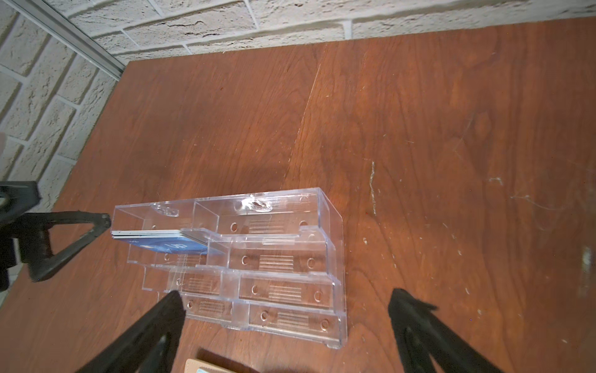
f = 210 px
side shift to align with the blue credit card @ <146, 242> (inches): 5 to the left
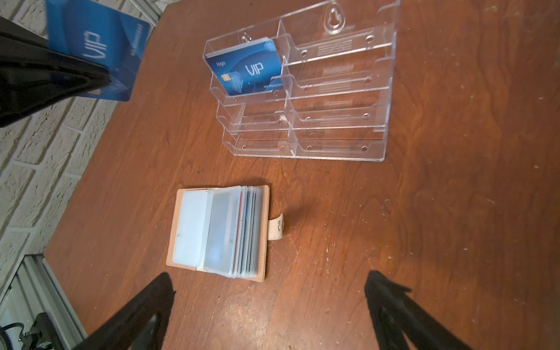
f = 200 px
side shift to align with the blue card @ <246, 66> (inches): 1 to the left
